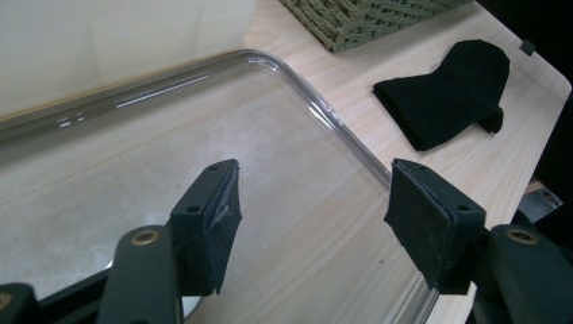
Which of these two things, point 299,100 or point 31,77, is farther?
point 299,100

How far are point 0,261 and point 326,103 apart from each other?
197mm

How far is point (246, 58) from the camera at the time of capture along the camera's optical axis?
21.5cm

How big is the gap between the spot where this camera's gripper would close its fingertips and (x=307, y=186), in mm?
66

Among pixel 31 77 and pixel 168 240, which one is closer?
pixel 168 240

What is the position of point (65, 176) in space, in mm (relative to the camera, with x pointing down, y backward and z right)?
(7, -135, -103)

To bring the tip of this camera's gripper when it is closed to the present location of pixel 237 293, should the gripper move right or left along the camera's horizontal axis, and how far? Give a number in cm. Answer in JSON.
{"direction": "left", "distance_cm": 3.3}

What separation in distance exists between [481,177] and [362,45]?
0.161 meters

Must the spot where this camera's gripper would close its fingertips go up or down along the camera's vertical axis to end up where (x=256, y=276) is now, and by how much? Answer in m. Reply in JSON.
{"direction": "down", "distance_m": 0.048}

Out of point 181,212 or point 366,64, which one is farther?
point 366,64

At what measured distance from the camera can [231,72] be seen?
20.4cm

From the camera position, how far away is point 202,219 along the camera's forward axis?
71 mm

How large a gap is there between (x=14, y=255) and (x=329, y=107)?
191 millimetres

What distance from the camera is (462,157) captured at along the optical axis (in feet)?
0.829

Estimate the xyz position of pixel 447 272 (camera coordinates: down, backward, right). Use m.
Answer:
(0.026, -0.068, 0.038)

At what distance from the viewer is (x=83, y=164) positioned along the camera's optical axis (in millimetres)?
140

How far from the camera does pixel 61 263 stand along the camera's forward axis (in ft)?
0.389

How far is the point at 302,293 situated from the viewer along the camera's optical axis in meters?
0.146

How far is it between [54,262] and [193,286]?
0.082m

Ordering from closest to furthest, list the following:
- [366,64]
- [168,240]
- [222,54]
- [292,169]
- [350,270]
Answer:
1. [168,240]
2. [350,270]
3. [292,169]
4. [222,54]
5. [366,64]

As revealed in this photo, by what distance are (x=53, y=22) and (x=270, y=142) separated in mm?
117

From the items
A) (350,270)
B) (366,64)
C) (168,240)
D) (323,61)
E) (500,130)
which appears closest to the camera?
(168,240)

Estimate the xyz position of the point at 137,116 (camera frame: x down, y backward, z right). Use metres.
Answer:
(-0.025, -0.162, -0.083)

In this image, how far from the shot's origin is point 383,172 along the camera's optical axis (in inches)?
8.09

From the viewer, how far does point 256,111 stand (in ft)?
0.639

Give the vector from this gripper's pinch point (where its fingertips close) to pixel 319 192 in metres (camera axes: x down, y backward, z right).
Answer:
(0.011, -0.067, 0.010)

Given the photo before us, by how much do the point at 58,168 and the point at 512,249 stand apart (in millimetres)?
170
